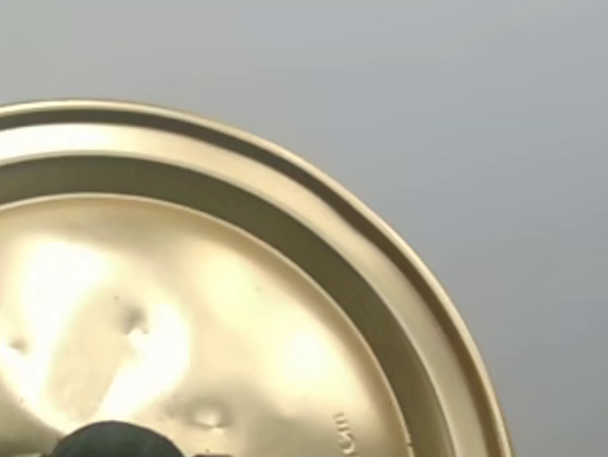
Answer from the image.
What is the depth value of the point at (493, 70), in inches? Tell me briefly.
The z-distance from the camera to the point at (493, 70) is 15.8 inches.
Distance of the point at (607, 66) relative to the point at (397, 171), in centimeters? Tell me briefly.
The point at (397, 171) and the point at (607, 66) are 12.4 centimeters apart.
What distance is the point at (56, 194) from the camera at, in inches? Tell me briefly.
The distance from the camera to the point at (56, 194) is 6.0 inches.
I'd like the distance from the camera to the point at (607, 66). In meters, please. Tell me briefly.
The range from the camera to the point at (607, 66) is 0.414 meters.
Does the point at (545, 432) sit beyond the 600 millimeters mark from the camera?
no
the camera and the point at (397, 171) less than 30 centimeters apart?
no
